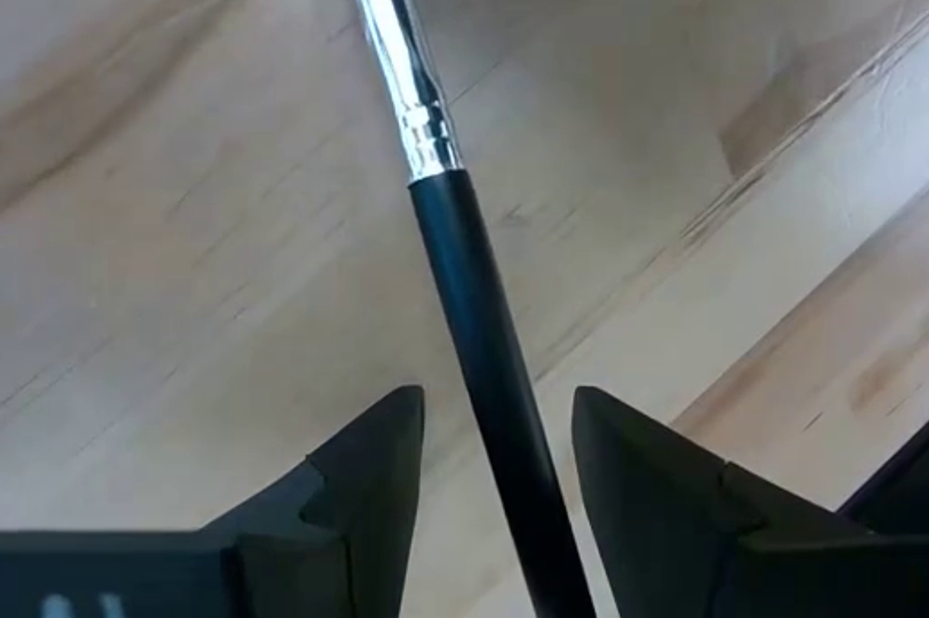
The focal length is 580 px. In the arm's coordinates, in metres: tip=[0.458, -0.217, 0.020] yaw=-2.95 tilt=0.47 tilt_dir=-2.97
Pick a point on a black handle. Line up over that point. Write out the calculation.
Black handle: at (477, 329)
Where the gripper would land: (491, 403)
Gap right in the picture: about -0.013 m
Gap up in the picture: about 0.024 m
Picture right, in the arm's axes = (cos(yaw), sin(yaw)) = (cos(-2.95), sin(-2.95)) = (-0.982, -0.190)
Picture up, in the arm's axes = (-sin(yaw), cos(yaw)) = (0.190, -0.982)
Move = gap right * picture right + gap up * picture up = -0.013 * (-0.982, -0.190) + 0.024 * (0.190, -0.982) = (0.017, -0.021) m
New position = tip + move = (0.458, -0.217) + (0.017, -0.021) = (0.475, -0.238) m
Distance to move = sqrt(0.017^2 + (-0.021)^2) = 0.027 m
Lined up to begin with (within 0.02 m)? 0.027 >= 0.02, so no
